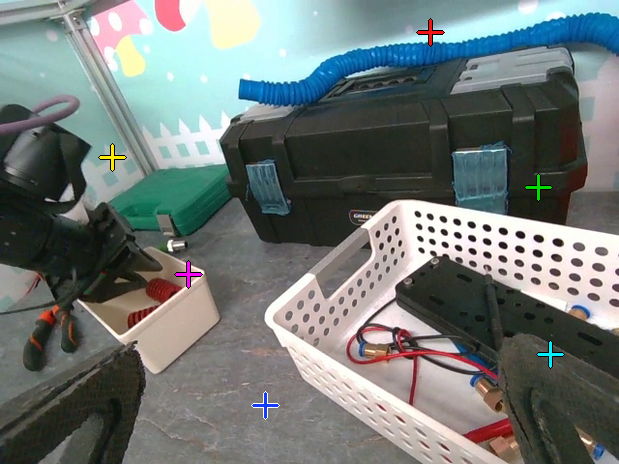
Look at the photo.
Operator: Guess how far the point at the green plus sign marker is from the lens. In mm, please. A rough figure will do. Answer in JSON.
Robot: {"value_mm": 332}
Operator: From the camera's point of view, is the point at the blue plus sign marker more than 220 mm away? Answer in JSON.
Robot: {"value": true}
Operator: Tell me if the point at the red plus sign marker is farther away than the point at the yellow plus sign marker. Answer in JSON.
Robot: {"value": false}
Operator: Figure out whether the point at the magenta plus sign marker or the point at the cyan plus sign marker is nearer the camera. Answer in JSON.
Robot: {"value": "point at the cyan plus sign marker"}
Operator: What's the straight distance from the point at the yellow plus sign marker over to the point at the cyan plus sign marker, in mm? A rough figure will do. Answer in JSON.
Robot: {"value_mm": 910}
